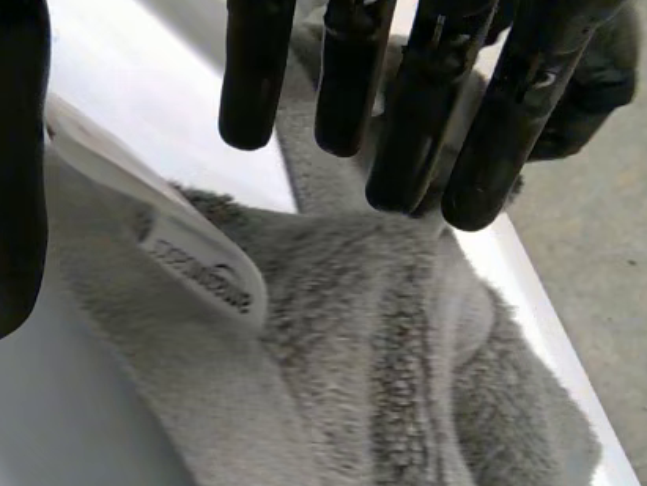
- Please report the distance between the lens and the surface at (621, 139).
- 83.6 cm
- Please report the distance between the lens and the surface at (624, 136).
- 83.5 cm
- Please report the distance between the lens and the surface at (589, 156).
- 85.1 cm
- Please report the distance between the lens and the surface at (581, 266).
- 79.6 cm
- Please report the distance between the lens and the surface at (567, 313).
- 78.1 cm
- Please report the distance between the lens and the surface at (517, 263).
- 76.6 cm
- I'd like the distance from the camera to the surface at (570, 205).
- 83.9 cm
